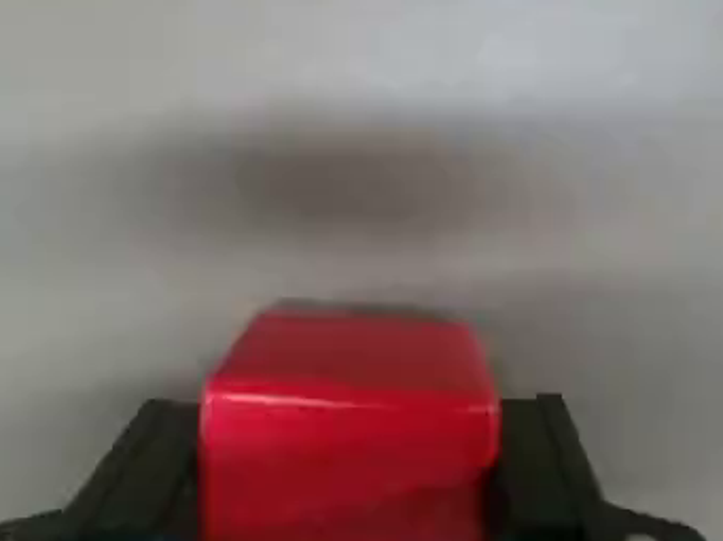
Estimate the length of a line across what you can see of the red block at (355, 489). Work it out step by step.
Physical size ≈ 4.3 cm
Endpoints: (199, 480), (481, 497)
Size in the image = √((481 - 199)² + (497 - 480)²) = 283 px
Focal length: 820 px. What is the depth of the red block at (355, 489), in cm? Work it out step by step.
Depth = focal length × physical size / size in the image = 820 × 4.3 / 283 = 12.5 cm
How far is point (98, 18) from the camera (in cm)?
19.1
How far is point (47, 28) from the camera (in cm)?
19.1
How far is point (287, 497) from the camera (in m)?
0.124
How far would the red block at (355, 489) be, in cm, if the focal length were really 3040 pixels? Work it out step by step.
Depth = focal length × physical size / size in the image = 3040 × 4.3 / 283 = 46.2 cm
